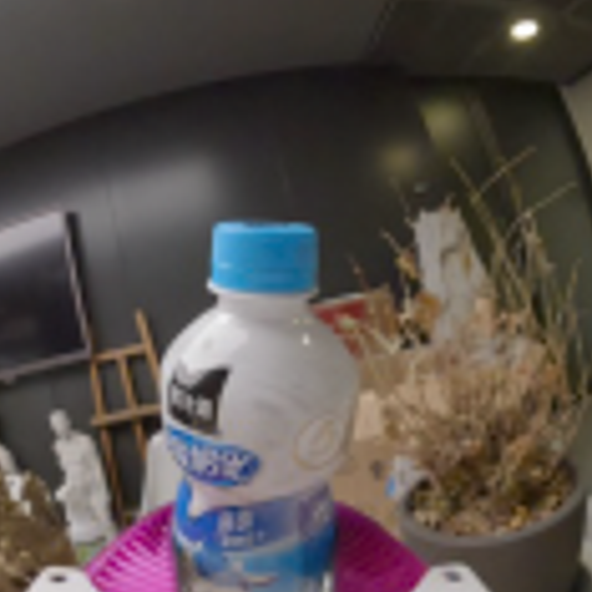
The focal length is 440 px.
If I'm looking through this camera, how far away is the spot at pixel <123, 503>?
228.0 cm
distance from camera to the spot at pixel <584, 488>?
34.2 cm
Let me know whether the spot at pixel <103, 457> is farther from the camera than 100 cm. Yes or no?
yes
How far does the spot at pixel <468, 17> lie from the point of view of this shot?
221.6 cm
